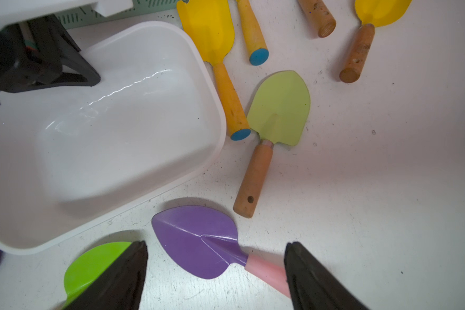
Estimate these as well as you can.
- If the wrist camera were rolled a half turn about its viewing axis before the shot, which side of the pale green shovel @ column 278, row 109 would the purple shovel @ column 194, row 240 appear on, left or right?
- right
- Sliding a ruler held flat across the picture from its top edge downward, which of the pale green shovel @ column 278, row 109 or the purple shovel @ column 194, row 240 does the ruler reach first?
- the pale green shovel
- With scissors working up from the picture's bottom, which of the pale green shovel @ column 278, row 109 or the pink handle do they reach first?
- the pink handle
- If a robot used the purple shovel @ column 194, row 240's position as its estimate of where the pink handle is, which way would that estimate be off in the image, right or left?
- left
